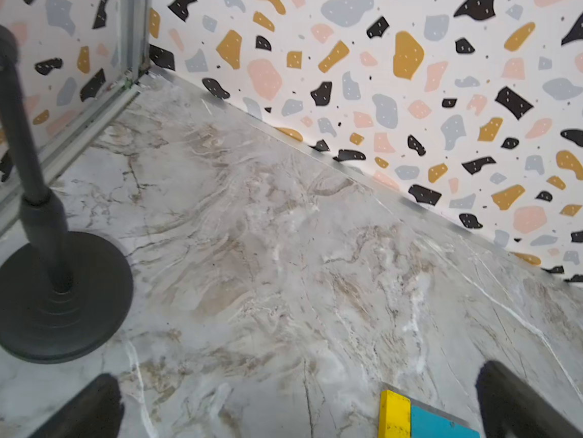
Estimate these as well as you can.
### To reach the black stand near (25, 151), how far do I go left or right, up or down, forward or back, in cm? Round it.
14 left, 2 up, 11 forward

